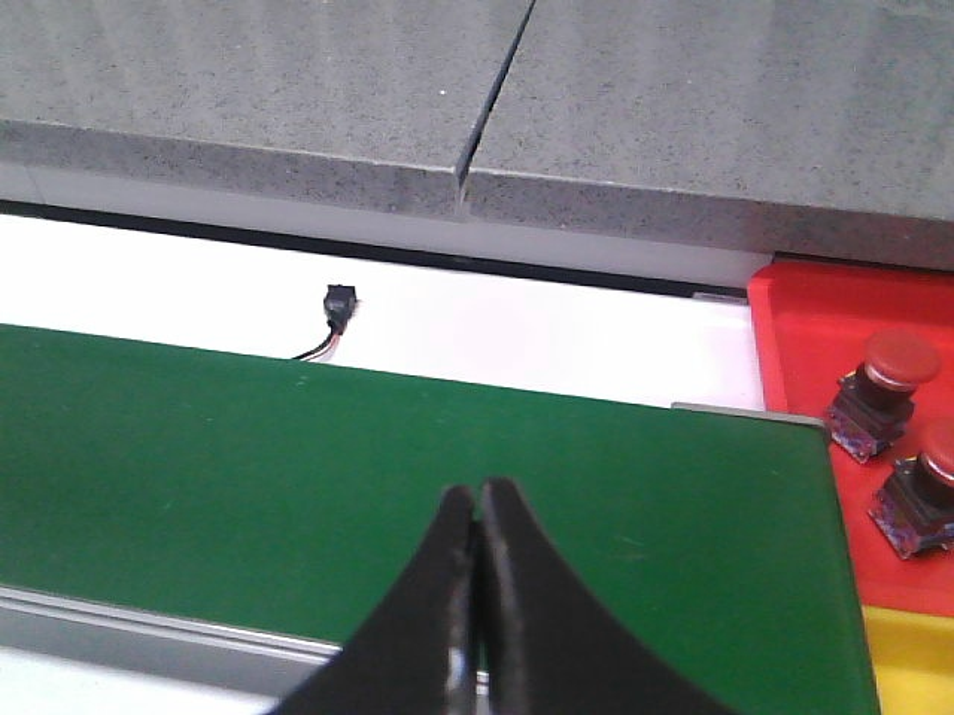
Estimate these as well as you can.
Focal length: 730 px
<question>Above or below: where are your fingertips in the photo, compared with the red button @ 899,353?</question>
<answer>Below.</answer>
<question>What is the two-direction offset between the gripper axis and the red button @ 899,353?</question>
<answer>Right by 8.8 inches and down by 2.9 inches.</answer>
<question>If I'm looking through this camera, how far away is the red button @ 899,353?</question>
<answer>15.6 inches.</answer>
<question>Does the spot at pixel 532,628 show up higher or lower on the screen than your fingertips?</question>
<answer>Lower.</answer>
